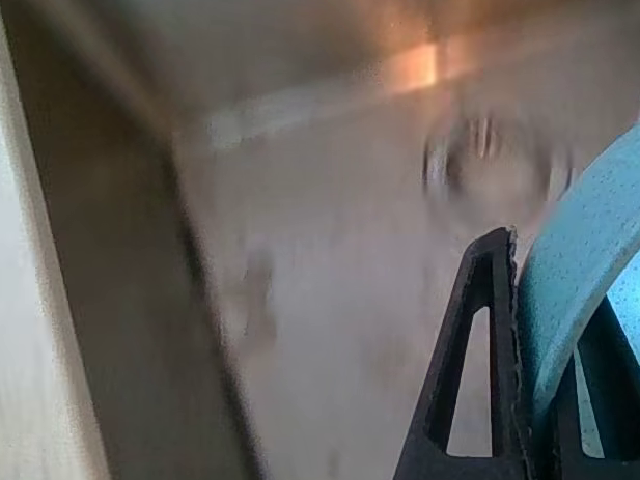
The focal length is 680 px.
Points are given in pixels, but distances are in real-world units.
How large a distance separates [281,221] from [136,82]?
0.446ft

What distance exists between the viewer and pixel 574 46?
0.552 meters

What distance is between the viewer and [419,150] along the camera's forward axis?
53.9 cm

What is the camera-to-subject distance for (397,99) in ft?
1.821

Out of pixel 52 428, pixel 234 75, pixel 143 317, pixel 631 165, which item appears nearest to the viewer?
pixel 631 165

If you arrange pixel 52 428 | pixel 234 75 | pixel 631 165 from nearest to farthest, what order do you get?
pixel 631 165 < pixel 52 428 < pixel 234 75

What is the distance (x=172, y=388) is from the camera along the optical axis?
37.3 centimetres

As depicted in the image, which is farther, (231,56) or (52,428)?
(231,56)

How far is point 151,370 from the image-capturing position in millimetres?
356

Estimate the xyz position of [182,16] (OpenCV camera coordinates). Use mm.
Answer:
(-81, -136, 444)

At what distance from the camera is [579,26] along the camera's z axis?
551mm

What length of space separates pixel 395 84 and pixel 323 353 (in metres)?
0.225

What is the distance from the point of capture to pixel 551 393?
0.285 ft

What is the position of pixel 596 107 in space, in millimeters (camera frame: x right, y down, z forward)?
(227, -111, 532)

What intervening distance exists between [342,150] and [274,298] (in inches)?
5.09

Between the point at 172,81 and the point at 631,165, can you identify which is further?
the point at 172,81

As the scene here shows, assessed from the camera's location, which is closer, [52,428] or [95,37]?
[52,428]

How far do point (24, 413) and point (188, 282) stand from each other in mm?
207

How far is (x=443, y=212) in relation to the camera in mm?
519

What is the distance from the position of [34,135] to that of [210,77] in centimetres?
18.6

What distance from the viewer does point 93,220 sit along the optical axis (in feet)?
1.192

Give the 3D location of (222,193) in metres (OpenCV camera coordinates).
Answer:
(-0.071, -0.035, 0.544)

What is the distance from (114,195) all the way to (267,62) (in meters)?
0.156
